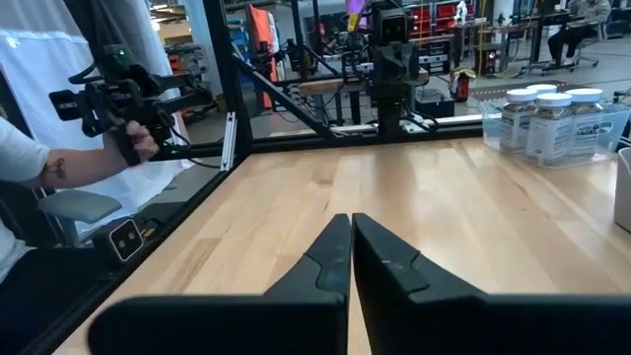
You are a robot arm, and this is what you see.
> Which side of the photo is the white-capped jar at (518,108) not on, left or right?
left
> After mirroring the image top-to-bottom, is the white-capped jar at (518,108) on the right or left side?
right
